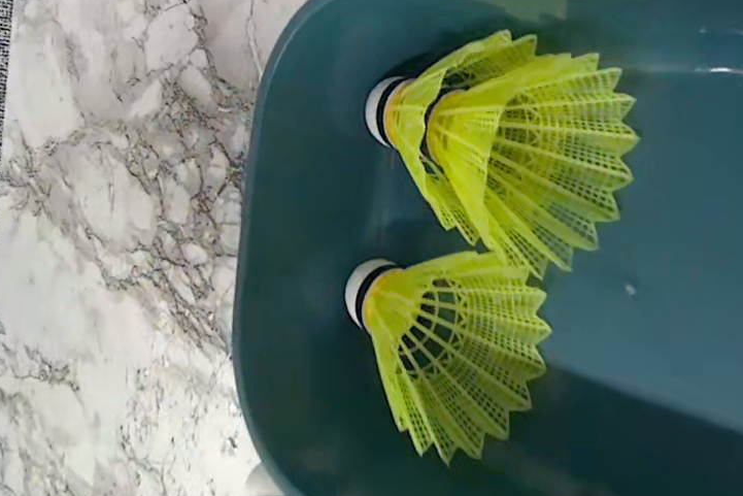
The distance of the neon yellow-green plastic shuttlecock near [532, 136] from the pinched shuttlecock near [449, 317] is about 7.4 centimetres.
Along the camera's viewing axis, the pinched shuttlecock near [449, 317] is 25.6 centimetres out.
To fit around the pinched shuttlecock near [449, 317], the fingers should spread 5.9 centimetres.
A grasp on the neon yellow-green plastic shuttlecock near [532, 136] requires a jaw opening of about 6.2 centimetres.
